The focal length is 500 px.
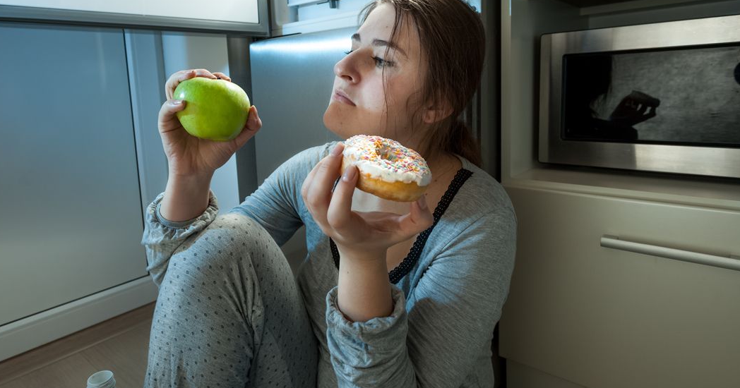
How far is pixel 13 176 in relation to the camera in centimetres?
153

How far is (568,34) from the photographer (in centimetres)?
112

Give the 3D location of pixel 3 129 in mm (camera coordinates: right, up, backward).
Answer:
(-1099, 194, -1487)

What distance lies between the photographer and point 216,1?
1.27m

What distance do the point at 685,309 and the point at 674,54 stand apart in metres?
0.49

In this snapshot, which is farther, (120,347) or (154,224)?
(120,347)

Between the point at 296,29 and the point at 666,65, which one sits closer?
the point at 666,65

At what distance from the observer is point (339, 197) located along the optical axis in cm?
57

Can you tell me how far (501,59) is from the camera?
3.68 ft

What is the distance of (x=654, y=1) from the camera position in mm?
1277

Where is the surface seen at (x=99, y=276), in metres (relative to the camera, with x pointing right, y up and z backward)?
(-0.97, -0.30, -1.79)

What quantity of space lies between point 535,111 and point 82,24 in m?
1.03

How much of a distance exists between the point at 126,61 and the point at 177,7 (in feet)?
2.41

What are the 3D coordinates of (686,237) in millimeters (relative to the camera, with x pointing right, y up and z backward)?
(582, -80, -940)

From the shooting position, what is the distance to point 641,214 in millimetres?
981

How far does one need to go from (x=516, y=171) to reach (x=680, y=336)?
46 cm

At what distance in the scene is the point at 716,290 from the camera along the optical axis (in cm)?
92

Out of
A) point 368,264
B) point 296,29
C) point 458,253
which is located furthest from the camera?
point 296,29

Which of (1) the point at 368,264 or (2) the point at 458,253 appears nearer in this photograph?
(1) the point at 368,264

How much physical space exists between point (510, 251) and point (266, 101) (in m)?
0.95

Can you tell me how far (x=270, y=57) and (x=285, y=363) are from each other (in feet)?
3.10

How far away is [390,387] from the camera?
25.6 inches

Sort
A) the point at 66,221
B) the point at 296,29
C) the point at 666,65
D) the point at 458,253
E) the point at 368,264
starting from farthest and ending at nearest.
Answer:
the point at 66,221 > the point at 296,29 > the point at 666,65 > the point at 458,253 > the point at 368,264
